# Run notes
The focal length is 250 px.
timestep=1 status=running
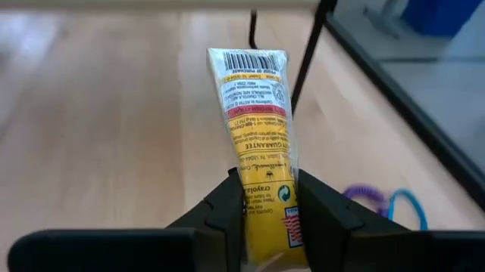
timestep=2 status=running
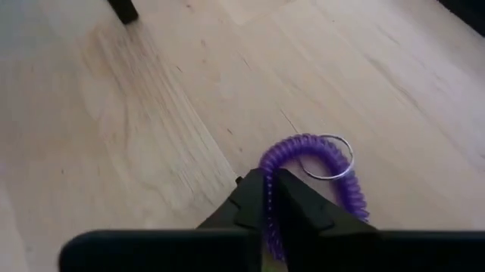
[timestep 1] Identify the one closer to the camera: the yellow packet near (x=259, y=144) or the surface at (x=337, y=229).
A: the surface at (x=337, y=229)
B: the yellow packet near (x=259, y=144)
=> A: the surface at (x=337, y=229)
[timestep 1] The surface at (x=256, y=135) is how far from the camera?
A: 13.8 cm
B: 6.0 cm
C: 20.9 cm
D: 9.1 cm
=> D: 9.1 cm
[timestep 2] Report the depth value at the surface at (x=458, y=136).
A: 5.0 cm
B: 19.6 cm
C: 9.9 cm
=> C: 9.9 cm
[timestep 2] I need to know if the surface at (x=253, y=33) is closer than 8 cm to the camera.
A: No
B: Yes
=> A: No
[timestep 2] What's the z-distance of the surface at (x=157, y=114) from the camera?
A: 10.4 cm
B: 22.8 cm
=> A: 10.4 cm
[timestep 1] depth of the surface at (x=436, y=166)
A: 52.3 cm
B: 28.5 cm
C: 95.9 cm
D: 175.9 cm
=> B: 28.5 cm
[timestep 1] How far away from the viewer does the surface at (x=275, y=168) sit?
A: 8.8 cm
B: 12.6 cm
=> A: 8.8 cm
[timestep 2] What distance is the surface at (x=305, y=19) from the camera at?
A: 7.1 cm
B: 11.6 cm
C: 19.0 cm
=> B: 11.6 cm
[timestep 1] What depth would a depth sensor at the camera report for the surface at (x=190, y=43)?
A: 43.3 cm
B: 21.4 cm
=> A: 43.3 cm
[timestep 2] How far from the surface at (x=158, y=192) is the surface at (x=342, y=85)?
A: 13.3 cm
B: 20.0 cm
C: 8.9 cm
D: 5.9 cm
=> C: 8.9 cm
